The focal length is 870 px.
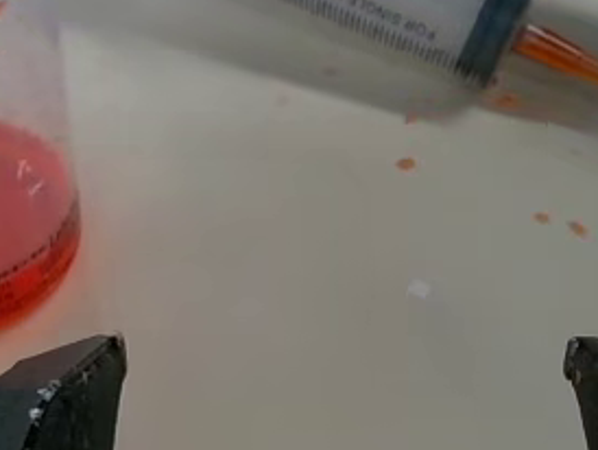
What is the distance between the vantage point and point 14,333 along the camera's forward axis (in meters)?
0.19

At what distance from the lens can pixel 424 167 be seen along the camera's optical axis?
0.25 m

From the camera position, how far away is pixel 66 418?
0.255 feet

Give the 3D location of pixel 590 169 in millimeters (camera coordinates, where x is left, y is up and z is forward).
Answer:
(-84, 16, 252)

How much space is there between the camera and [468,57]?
0.28m

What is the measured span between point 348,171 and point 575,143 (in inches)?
2.77

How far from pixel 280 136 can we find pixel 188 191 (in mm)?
34

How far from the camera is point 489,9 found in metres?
0.27

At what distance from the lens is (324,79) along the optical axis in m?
0.27

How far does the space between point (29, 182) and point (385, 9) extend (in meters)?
0.14

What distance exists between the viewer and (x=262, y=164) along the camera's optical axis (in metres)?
0.24

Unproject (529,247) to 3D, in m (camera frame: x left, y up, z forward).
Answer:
(-0.060, -0.006, 0.227)

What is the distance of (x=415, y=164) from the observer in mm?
246

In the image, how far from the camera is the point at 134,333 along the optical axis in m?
0.19

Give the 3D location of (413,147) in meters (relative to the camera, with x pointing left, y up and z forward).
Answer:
(-0.033, 0.022, 0.251)
